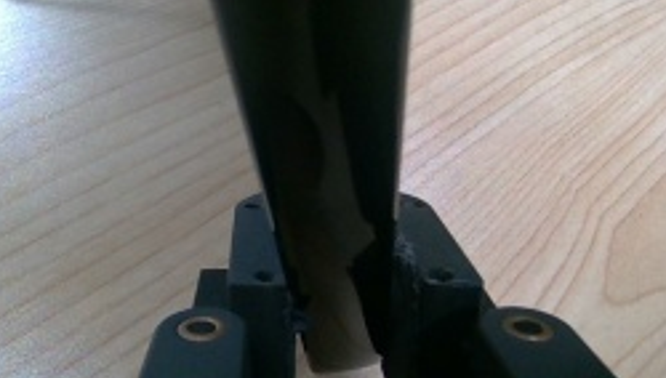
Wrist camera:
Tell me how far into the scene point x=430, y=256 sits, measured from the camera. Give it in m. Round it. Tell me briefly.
Its depth is about 0.08 m.
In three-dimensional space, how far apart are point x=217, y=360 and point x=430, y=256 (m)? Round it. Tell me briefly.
0.03 m or so.
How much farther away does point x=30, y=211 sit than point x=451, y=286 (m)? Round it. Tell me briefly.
0.04 m behind.
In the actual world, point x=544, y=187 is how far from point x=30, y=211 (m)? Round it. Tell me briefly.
About 0.13 m apart.
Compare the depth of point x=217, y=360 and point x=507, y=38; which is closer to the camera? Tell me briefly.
Point x=217, y=360 is the nearer one.
